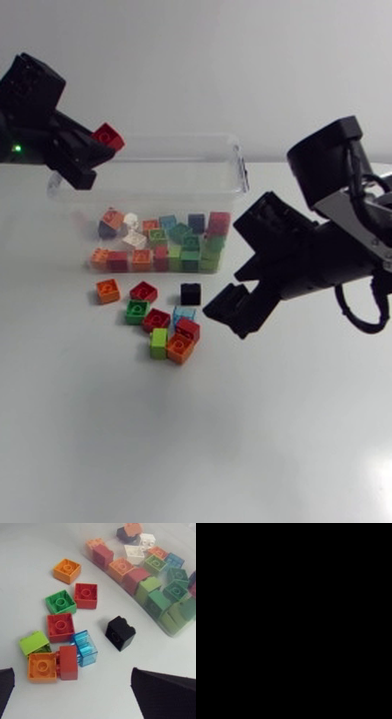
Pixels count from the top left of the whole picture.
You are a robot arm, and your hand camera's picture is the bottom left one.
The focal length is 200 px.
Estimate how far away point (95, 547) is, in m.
0.305
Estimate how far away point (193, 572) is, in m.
0.172
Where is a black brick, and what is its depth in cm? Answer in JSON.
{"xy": [120, 631], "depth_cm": 23.2}
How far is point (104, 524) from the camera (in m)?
0.248
